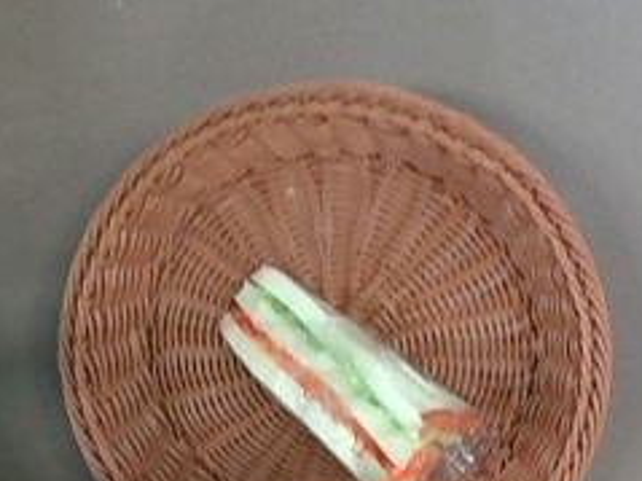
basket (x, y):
(x=181, y=264)
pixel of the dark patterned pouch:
Not in view.
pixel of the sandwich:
(x=353, y=377)
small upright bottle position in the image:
Not visible.
